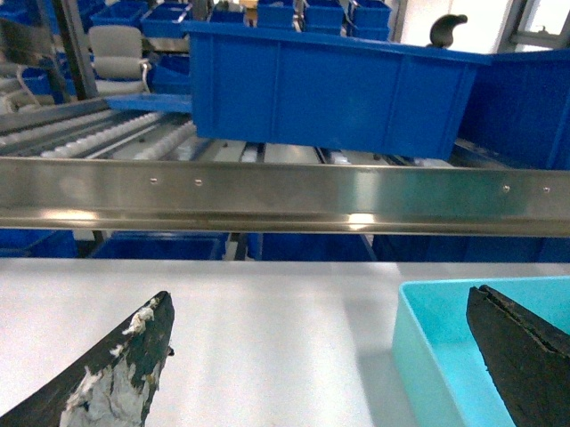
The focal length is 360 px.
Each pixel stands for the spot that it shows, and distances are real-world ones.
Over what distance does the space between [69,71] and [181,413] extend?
1163 mm

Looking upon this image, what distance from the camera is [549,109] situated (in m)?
0.51

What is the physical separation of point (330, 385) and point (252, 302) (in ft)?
0.52

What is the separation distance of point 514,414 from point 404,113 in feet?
1.89

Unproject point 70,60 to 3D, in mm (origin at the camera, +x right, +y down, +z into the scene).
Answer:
(-662, -484, 1082)

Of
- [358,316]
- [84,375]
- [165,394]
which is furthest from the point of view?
[358,316]

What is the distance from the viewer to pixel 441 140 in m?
0.62

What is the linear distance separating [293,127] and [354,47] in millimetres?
154

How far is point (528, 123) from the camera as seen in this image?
55.7 cm

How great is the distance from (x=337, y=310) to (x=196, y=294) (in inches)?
7.86

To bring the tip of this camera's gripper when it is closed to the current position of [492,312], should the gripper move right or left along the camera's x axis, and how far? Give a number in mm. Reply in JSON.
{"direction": "right", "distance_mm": 44}

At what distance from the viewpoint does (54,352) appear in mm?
420

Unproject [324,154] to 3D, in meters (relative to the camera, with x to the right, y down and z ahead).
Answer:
(0.059, -0.118, 0.641)

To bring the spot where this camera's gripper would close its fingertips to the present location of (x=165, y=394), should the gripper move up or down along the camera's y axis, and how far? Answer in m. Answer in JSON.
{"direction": "down", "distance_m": 0.162}

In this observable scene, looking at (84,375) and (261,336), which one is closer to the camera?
(84,375)

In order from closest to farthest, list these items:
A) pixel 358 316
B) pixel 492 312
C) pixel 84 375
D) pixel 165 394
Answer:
pixel 84 375
pixel 492 312
pixel 165 394
pixel 358 316

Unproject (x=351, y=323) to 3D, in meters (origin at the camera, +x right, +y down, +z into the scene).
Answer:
(0.079, 0.136, 0.474)

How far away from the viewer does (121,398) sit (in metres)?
0.07

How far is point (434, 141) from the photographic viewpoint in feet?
2.05

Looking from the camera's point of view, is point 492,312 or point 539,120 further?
point 539,120

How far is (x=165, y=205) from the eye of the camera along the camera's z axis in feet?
1.59

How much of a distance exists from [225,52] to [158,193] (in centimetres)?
24.5

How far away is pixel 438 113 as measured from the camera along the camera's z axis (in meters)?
0.60

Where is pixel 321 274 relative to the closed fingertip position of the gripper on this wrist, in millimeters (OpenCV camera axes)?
(37, 61, 458)

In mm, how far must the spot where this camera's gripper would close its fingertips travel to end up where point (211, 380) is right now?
349

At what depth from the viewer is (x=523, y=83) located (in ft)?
1.85

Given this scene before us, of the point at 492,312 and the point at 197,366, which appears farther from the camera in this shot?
the point at 197,366
